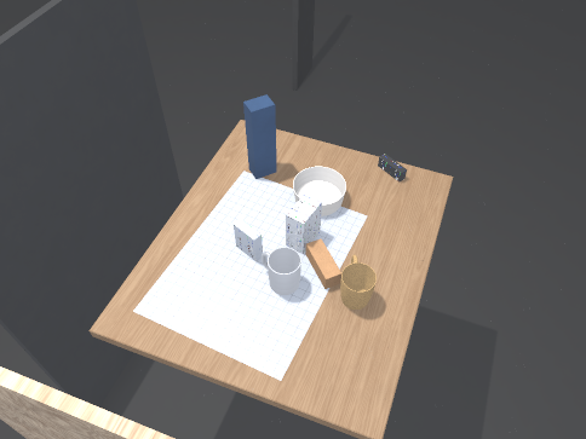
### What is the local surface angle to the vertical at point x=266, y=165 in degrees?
0

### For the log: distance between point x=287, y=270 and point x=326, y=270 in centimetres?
10

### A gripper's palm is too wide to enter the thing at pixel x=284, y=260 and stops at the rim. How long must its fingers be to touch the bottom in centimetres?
8

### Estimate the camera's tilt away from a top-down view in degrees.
40

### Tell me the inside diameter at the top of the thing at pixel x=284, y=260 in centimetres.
7

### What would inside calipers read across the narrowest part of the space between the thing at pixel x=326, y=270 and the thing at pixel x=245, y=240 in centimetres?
10

